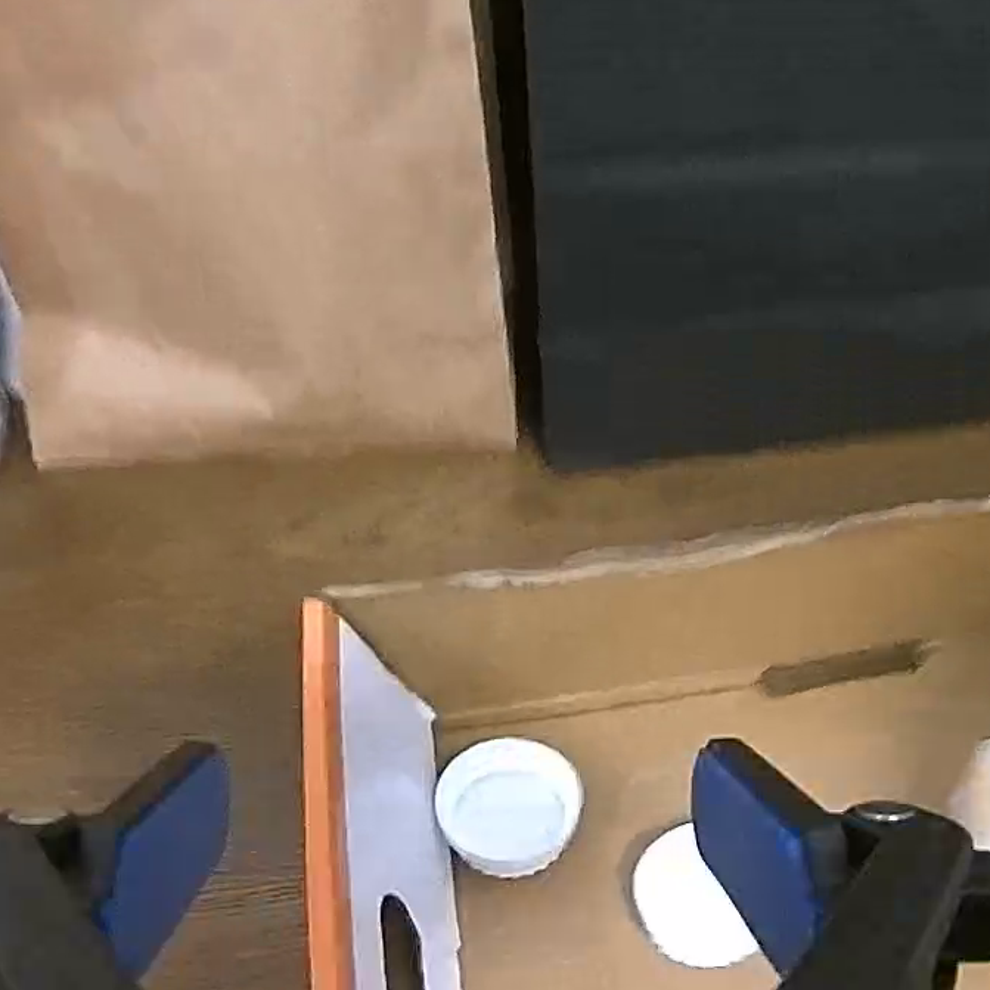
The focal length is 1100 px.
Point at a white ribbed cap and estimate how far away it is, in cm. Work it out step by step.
Position in the image: (506, 801)
Endpoints: (434, 807), (583, 807)
Size in pixels = 583 - 434 = 149 px
Physical size ≈ 4.2 cm
Distance = focal length × physical size / size in pixels = 1100 × 4.2 / 149 = 31.0 cm
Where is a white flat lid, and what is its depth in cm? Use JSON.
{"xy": [683, 916], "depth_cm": 27.5}
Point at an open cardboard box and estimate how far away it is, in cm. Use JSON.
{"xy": [765, 555], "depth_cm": 31.1}
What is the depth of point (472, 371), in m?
0.42
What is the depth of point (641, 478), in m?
0.43
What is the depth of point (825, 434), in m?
0.43
